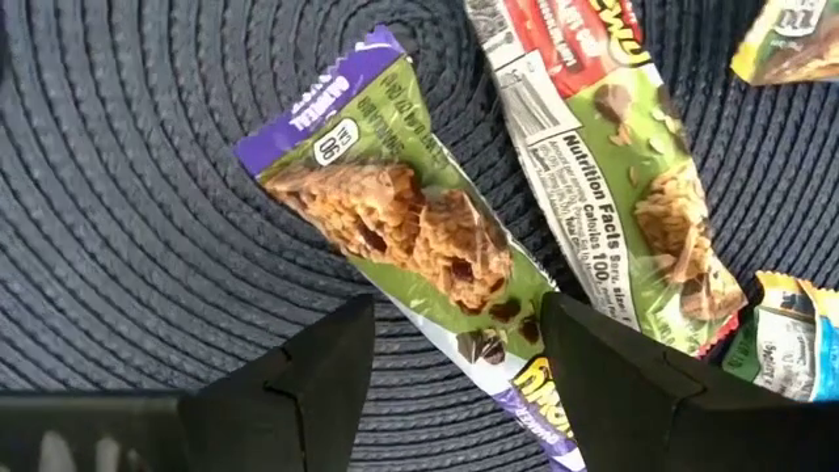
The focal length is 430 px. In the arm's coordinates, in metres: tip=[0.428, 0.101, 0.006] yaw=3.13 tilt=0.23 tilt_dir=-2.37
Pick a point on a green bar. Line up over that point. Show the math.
Green bar: pixel (420, 249)
Where the gripper would land: (461, 314)
Offset right in the image ≈ -0.012 m
Offset up in the image ≈ 0.019 m
Image right, in the arm's axes = (cos(yaw), sin(yaw)) = (cos(3.13), sin(3.13)) = (-1.000, 0.012)
Image up, in the arm's axes = (-sin(yaw), cos(yaw)) = (-0.012, -1.000)
Move = offset right · image right + offset up · image up = -0.012 · (-1.000, 0.012) + 0.019 · (-0.012, -1.000) = (0.012, -0.019) m
New position = tip + move = (0.428, 0.101) + (0.012, -0.019) = (0.440, 0.082) m
Distance to move = √(0.012² + (-0.019)²) = 0.022 m
Lined up to begin with (within 0.02 m)? 0.022 ≥ 0.02, so no
